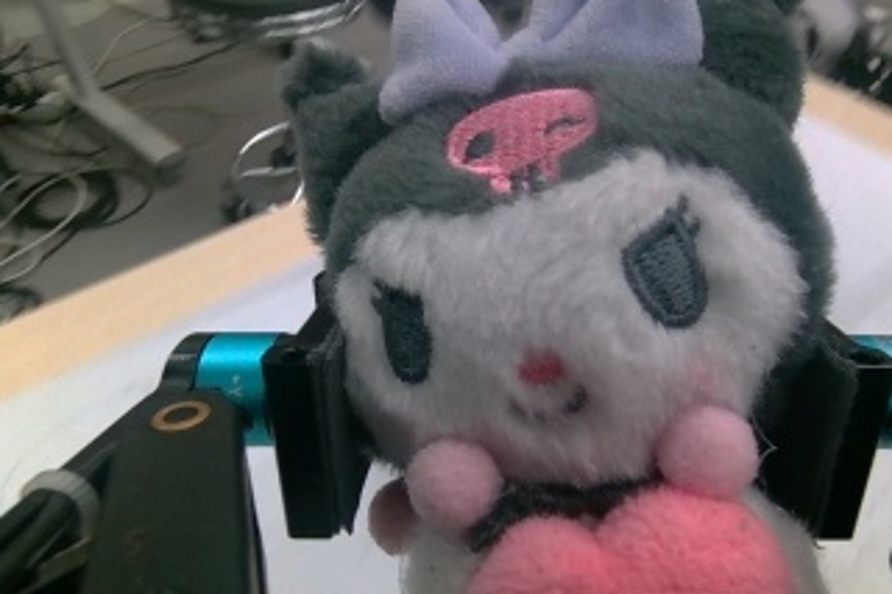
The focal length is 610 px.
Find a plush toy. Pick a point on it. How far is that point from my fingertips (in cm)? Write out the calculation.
Where the fingertips would meet: at (548, 335), depth ~ 11.4 cm
Plush toy: at (567, 218), depth ~ 7.2 cm
Ahead = object depth - fingertip depth = 7.2 - 11.4 = -4.2 cm
Right of the fingertips ~ -0.1 cm
Down from the fingertips ~ -1.7 cm
Straight-line distance = sqrt(ahead**2 + right**2 + down**2) = sqrt((-4.2)**2 + (-0.1)**2 + (-1.7)**2) = 4.5 cm
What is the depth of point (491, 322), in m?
0.072
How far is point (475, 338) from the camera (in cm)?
7.3
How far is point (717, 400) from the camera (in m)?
0.073
